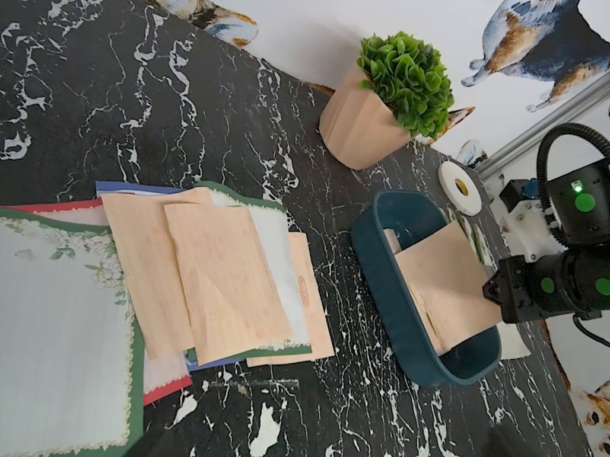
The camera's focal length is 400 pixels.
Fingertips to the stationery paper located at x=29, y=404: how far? 9.7 inches
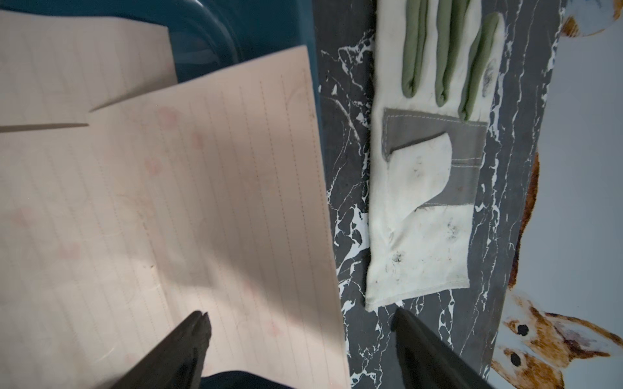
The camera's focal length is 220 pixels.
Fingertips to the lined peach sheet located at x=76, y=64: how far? 5.7 inches
